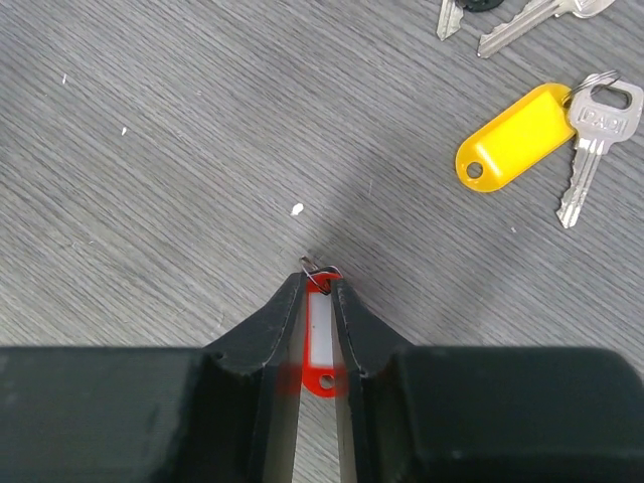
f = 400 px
1. What is the longest measurement of the yellow-tagged key at (x=533, y=126)? (Unit: centimetres)
Best guess, 4.3 cm.
2. What's the yellow-tagged key at (x=533, y=126)'s width? (Unit: centimetres)
Maybe 2.1 cm.
